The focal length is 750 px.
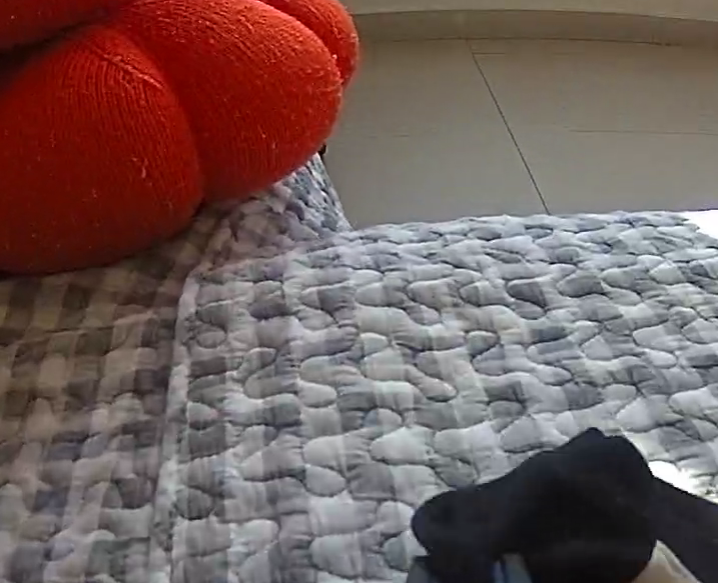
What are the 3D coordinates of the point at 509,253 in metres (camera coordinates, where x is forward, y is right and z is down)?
(0.385, 0.077, -0.020)

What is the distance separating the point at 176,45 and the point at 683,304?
0.305 meters

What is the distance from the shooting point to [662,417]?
0.897 feet

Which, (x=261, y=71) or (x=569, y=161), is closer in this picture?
(x=261, y=71)

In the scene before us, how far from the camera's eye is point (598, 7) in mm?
2094

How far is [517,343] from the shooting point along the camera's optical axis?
323 millimetres

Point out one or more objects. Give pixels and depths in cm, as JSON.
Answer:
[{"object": "grey pebble-pattern quilt", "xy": [474, 332], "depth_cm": 33.1}, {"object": "orange pumpkin pillow", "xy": [73, 62], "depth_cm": 38.8}]

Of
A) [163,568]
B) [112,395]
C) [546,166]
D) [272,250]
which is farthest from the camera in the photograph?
[546,166]

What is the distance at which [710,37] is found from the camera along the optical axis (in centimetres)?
208.0

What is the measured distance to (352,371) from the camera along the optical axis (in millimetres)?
307

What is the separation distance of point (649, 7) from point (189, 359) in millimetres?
2195

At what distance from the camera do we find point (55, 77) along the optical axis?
0.382 meters

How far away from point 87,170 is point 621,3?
2111 millimetres

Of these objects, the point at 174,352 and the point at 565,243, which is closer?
the point at 174,352

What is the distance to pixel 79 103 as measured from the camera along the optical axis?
1.212 ft

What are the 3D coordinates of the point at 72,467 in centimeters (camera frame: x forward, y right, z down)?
(29.1, -12.1, 6.9)

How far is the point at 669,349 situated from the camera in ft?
1.015

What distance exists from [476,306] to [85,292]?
0.210 metres
